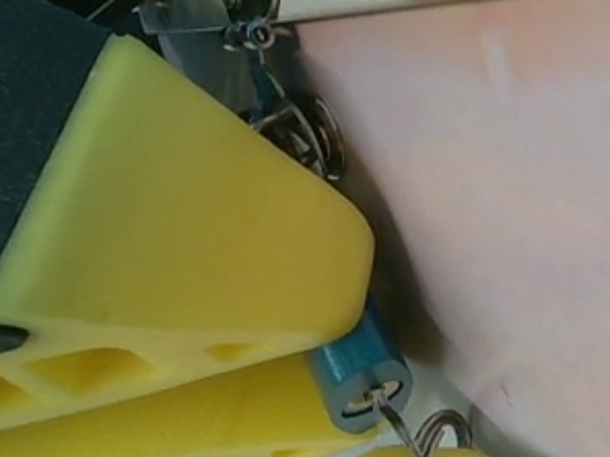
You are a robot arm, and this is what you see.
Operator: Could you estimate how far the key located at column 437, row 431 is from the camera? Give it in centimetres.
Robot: 10.5
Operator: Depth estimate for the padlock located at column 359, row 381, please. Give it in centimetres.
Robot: 9.4
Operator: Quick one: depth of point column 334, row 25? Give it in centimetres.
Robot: 8.8
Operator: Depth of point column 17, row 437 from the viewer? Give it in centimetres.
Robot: 11.0
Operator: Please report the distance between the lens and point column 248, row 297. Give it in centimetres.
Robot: 8.5
